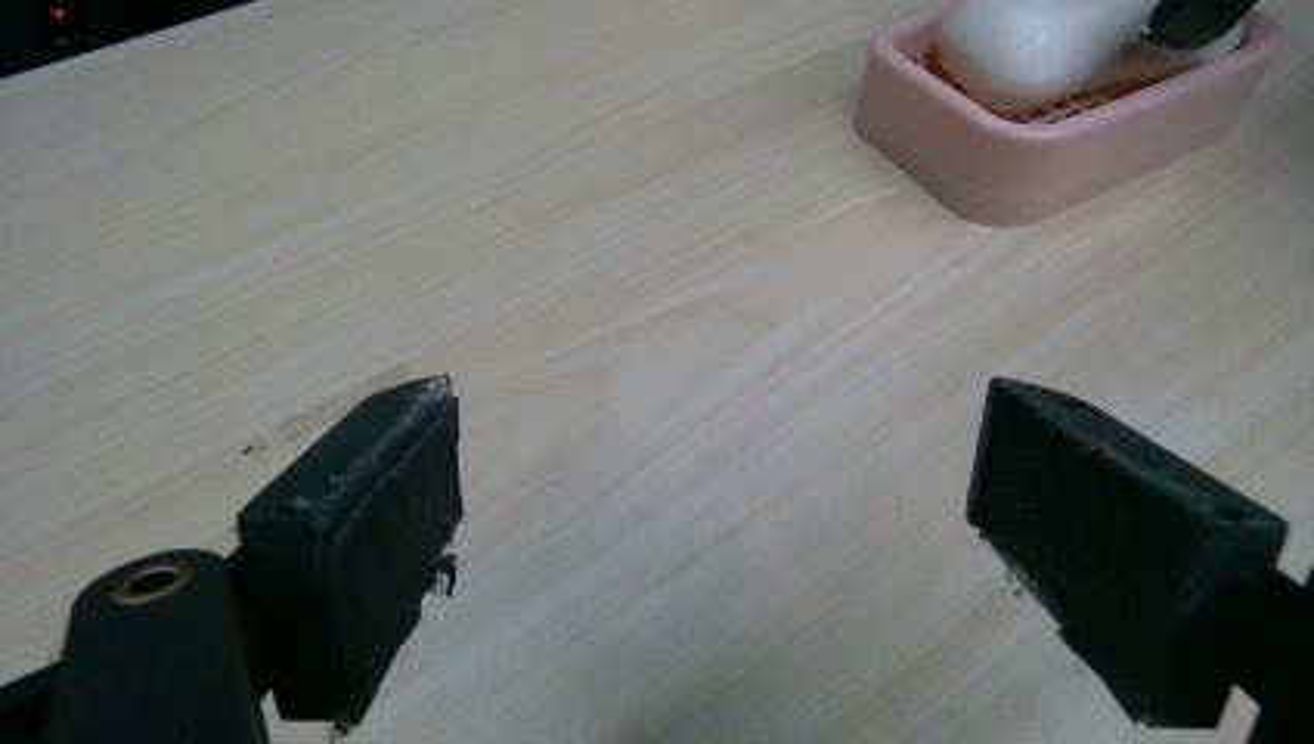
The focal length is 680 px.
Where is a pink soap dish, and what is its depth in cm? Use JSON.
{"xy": [1005, 168], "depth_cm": 21.2}
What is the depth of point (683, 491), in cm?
17.8
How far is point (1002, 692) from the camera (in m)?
0.144
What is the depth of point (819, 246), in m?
0.227
